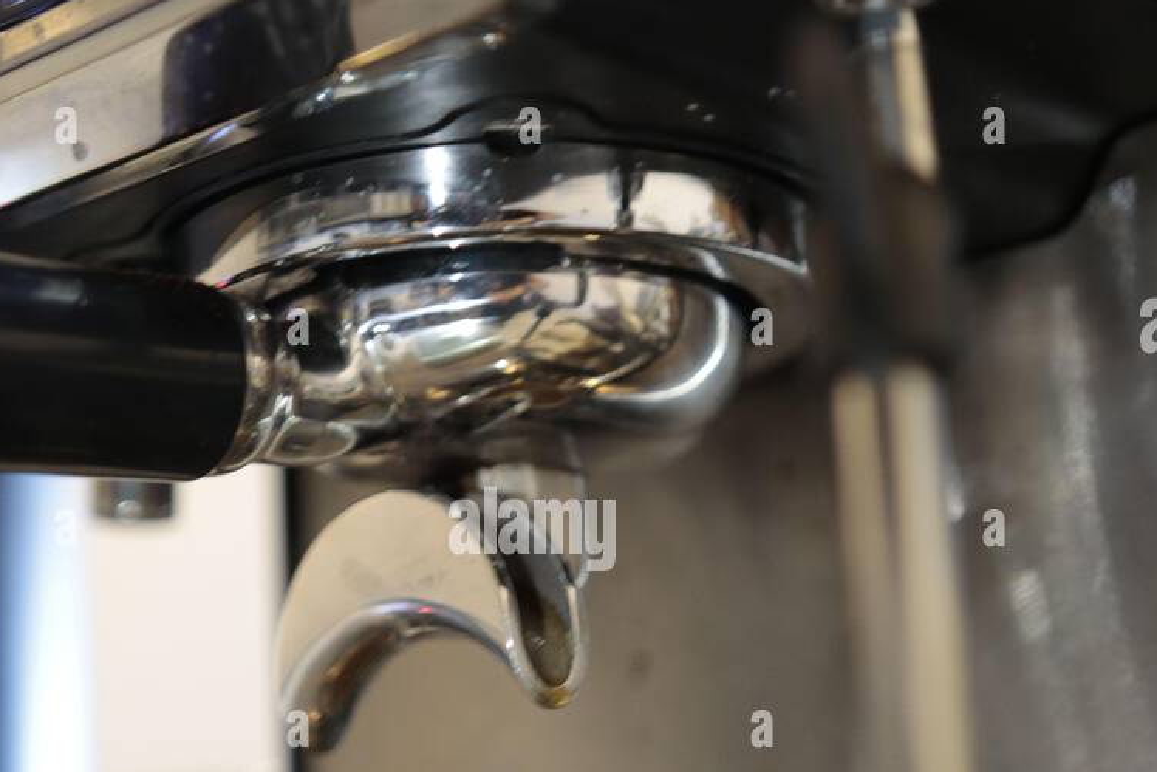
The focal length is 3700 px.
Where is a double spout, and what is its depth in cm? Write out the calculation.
Pixel: (429, 596)
Opposite edges: (277, 639), (580, 559)
Span in the image = √((580 − 277)² + (639 − 559)²) = 313 px
Real span ≈ 3.9 cm
Depth = focal length × real span / span in the image = 3700 × 3.9 / 313 = 46.1 cm
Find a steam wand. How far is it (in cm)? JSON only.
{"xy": [902, 587], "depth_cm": 51.0}
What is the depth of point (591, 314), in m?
0.44
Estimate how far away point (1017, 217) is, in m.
0.49
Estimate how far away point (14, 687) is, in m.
0.55
